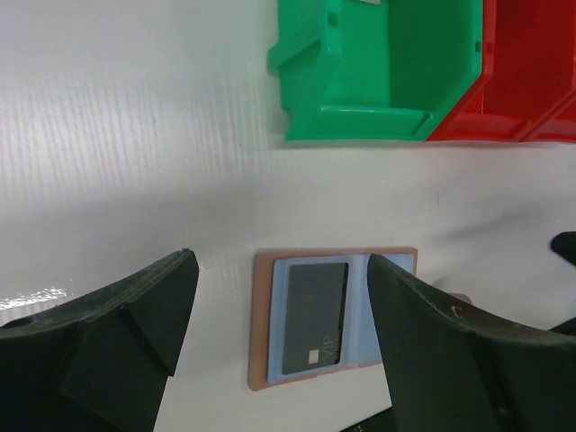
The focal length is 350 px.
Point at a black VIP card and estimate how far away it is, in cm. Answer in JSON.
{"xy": [317, 285], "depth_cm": 27.5}
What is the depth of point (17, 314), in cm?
19.5
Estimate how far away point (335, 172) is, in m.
0.28
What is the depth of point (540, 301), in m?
0.43
